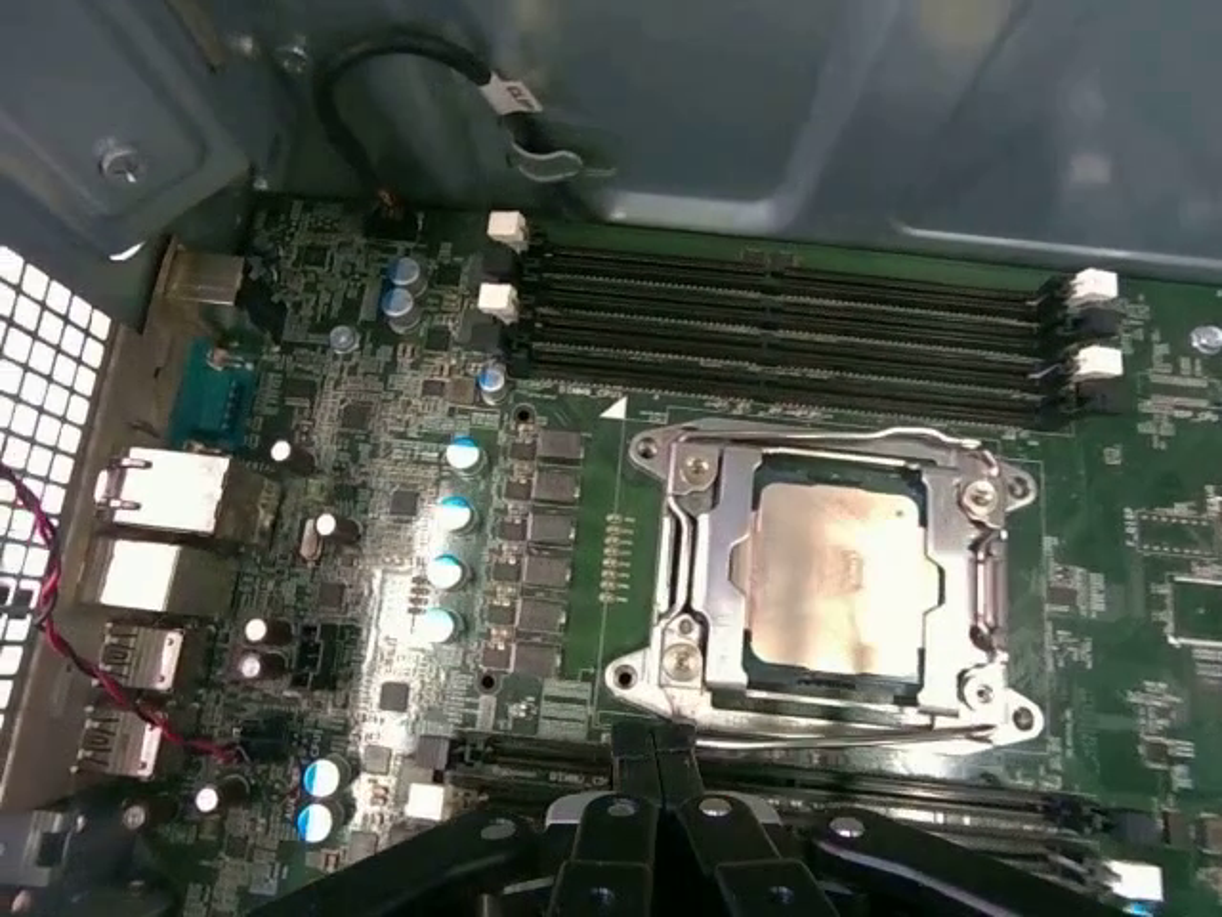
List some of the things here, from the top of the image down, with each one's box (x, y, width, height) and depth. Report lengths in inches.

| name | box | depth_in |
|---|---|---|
| black cable | [313, 31, 235, 173] | 7.0 |
| green motherboard | [157, 199, 1065, 718] | 7.3 |
| blue-topped capacitor | [386, 256, 42, 42] | 7.6 |
| black RAM slot | [523, 281, 514, 76] | 7.8 |
| blue-topped capacitor | [380, 287, 40, 47] | 7.5 |
| black RAM slot | [531, 309, 510, 85] | 7.7 |
| black RAM slot | [514, 348, 530, 78] | 7.6 |
| blue-topped capacitor | [475, 361, 35, 44] | 7.3 |
| blue-topped capacitor | [445, 436, 40, 40] | 7.2 |
| silver ethernet port | [95, 447, 186, 97] | 6.3 |
| blue-topped capacitor | [435, 495, 42, 40] | 7.0 |
| silver ethernet port | [82, 535, 155, 82] | 6.1 |
| blue-topped capacitor | [426, 554, 42, 36] | 6.9 |
| blue-topped capacitor | [411, 608, 51, 38] | 6.8 |
| blue-topped capacitor | [302, 755, 51, 44] | 6.5 |
| blue-topped capacitor | [294, 800, 48, 44] | 6.4 |

